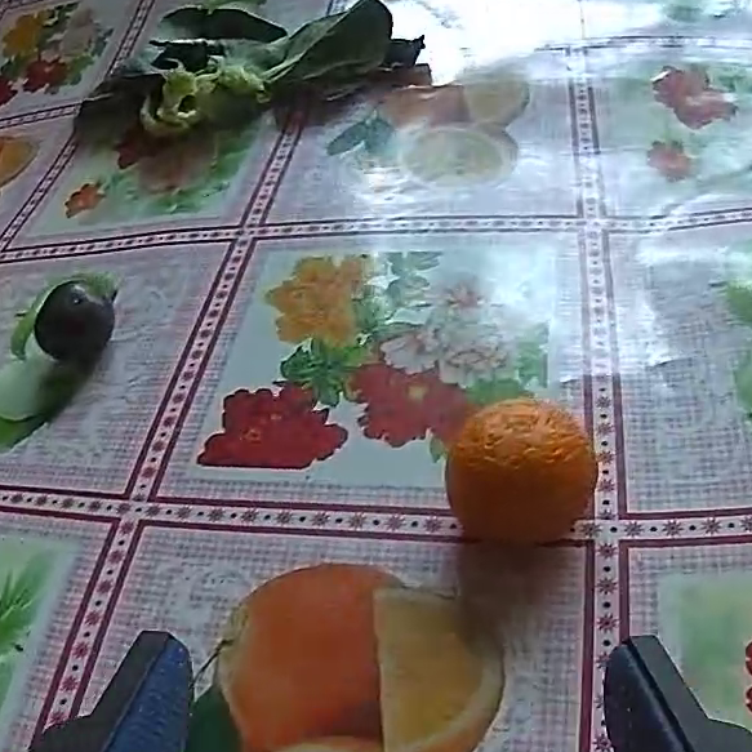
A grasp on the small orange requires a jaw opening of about thirty-four millimetres.
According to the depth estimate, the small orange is one hundred sixty-nine millimetres from the camera.
